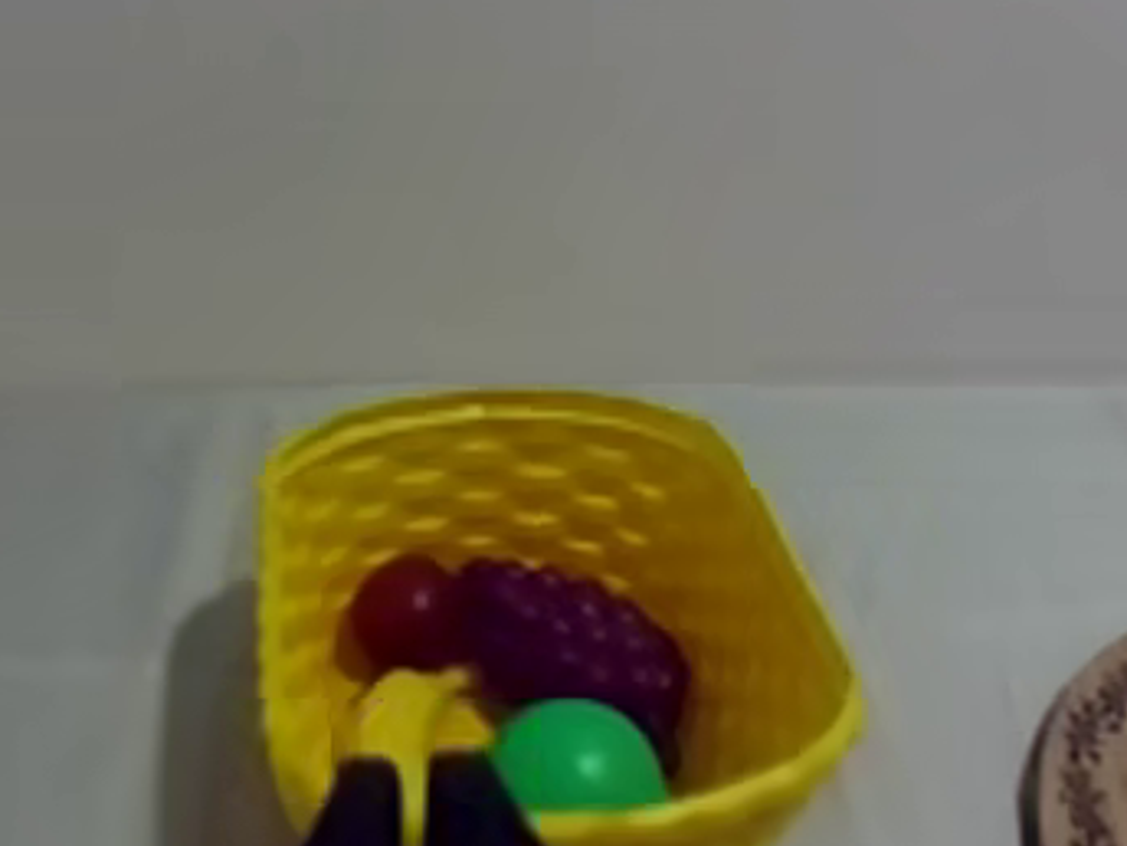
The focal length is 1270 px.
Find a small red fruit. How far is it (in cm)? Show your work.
Location: (401, 614)
Edge pixels: (402, 555), (402, 667)
Span in the image = 667 - 555 = 112 px
True span ≈ 4.7 cm
Depth = focal length * true span / span in the image = 1270 * 4.7 / 112 = 53.3 cm
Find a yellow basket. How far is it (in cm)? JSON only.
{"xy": [584, 480], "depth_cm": 53.3}
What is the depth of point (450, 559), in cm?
55.3
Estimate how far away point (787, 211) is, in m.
0.68
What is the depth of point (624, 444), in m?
0.52
